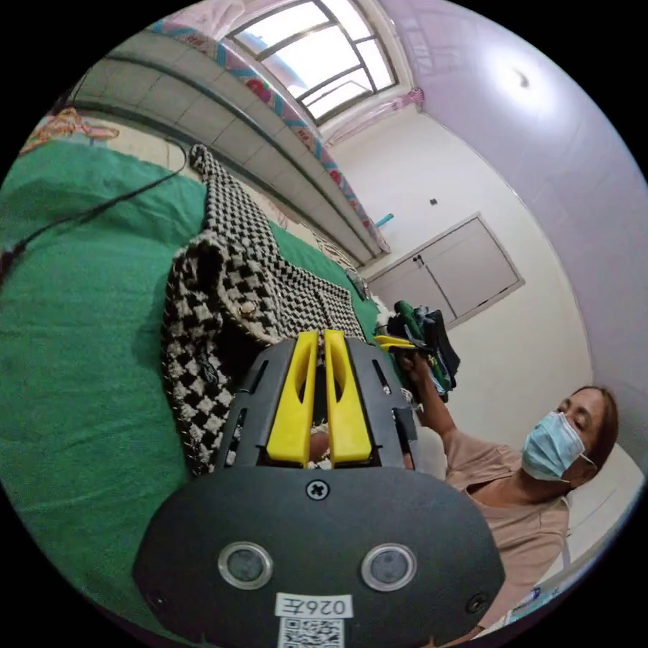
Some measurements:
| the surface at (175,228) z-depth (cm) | 23.4 |
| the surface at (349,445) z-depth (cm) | 6.3 |
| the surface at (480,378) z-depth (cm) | 198.8 |
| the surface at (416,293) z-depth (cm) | 236.7 |
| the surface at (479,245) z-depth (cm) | 199.7 |
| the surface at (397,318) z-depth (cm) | 93.8 |
